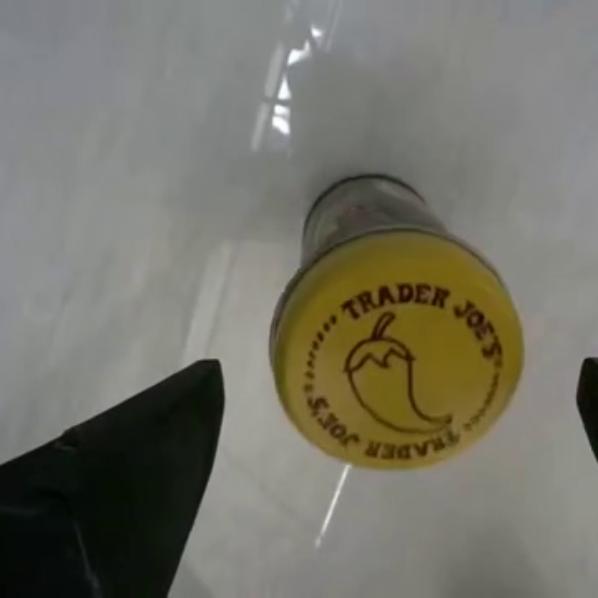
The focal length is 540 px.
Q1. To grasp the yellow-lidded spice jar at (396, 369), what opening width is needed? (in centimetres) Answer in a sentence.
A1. A gripper closing on the yellow-lidded spice jar at (396, 369) needs an opening of about 4.9cm.

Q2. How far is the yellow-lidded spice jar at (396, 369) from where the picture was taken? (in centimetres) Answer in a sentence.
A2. The z-distance from the camera to the yellow-lidded spice jar at (396, 369) is 9.7cm.

